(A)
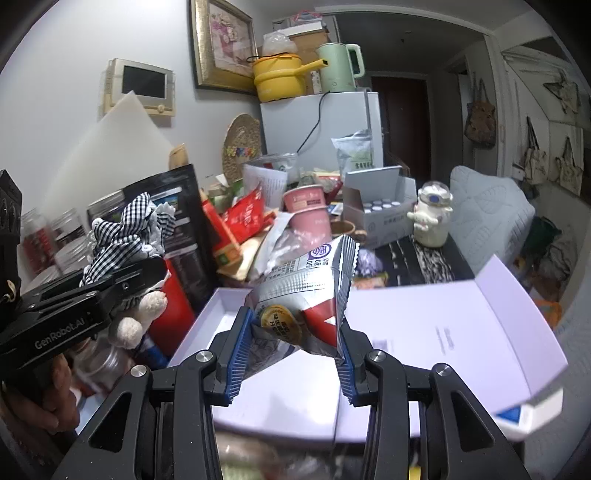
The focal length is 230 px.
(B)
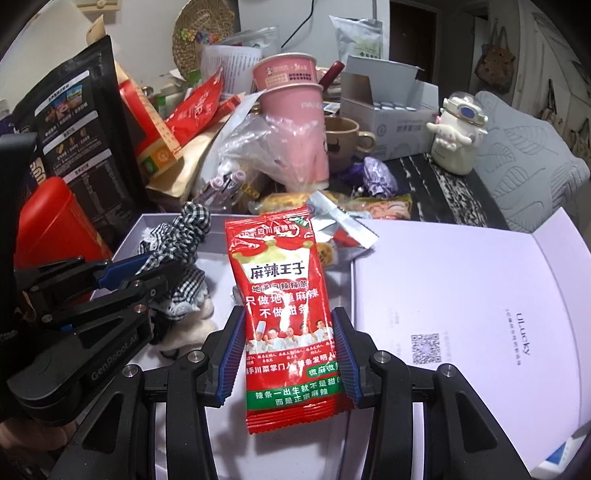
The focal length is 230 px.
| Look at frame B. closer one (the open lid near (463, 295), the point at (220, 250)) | the open lid near (463, 295) |
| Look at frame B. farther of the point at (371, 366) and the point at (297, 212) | the point at (297, 212) |
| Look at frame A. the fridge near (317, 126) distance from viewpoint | 83.3 centimeters |
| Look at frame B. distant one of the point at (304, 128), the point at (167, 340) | the point at (304, 128) |
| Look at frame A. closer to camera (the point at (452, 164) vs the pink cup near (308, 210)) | the pink cup near (308, 210) |
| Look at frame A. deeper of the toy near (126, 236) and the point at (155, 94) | the point at (155, 94) |
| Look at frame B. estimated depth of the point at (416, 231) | 17.2 centimeters |
